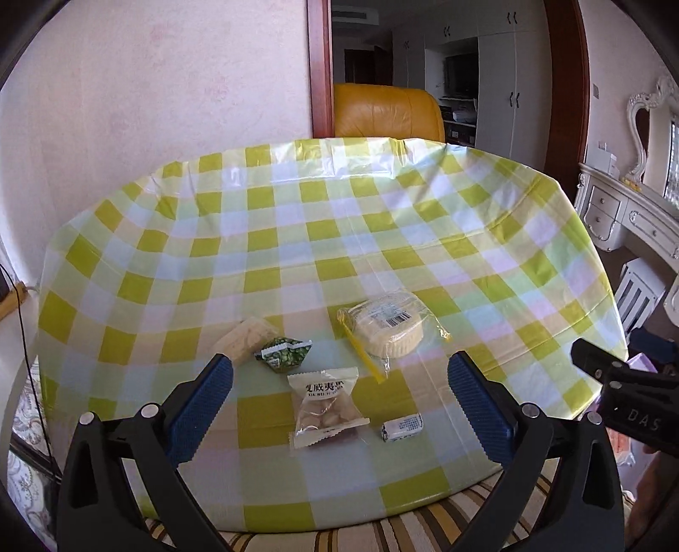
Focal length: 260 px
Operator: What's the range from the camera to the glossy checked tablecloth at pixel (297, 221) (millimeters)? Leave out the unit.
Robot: 495
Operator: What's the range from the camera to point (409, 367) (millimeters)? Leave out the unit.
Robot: 259
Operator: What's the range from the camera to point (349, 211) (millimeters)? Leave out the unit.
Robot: 515
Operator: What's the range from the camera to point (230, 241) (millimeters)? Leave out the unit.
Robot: 461
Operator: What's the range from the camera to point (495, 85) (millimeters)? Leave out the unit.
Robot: 1416
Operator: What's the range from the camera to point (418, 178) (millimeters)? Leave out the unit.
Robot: 552
